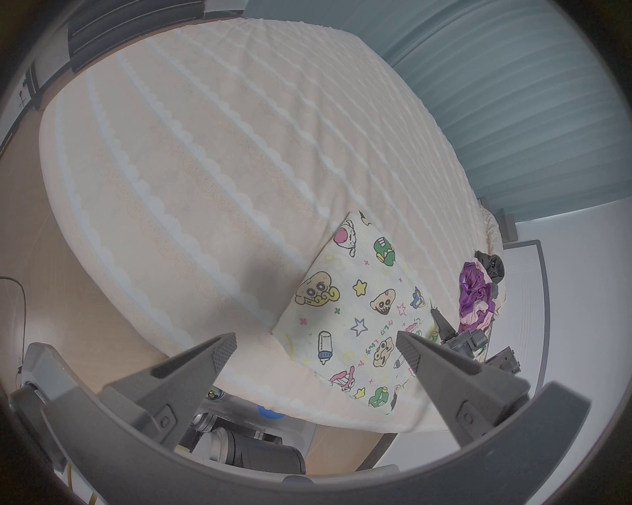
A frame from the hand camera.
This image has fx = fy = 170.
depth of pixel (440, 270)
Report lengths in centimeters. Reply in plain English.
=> Roughly 40.2 cm from the viewpoint.
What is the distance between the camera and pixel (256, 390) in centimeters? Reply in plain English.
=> Close to 16.1 cm.
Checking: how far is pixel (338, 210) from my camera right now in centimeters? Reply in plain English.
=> It's about 25.0 cm away.
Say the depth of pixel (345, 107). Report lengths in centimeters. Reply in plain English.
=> Its depth is about 30.8 cm.
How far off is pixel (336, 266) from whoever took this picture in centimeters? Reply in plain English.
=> Estimated at 19.5 cm.
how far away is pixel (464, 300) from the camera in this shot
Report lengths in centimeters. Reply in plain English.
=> It's 46.2 cm away.
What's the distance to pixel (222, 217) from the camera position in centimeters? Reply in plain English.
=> 17.1 cm.
